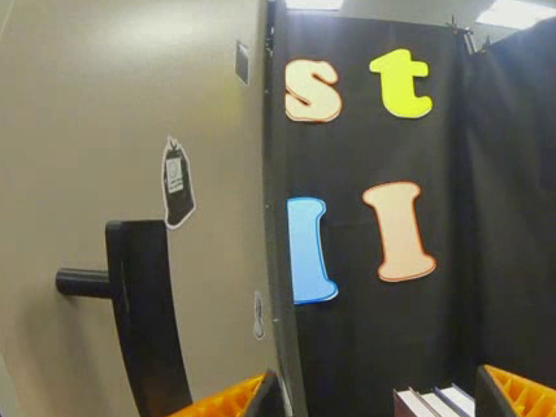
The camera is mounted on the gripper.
Question: Give me the range from the camera to the spot at (346, 281). Reply in plain English.
Answer: Estimated at 1065 mm.

Question: What depth would a depth sensor at the camera report for the spot at (378, 404)? Reply in plain English.
Answer: Looks like 997 mm.

Question: What's the distance between the spot at (469, 325) and the spot at (346, 281)? Reply in plain English.
Answer: About 378 mm apart.

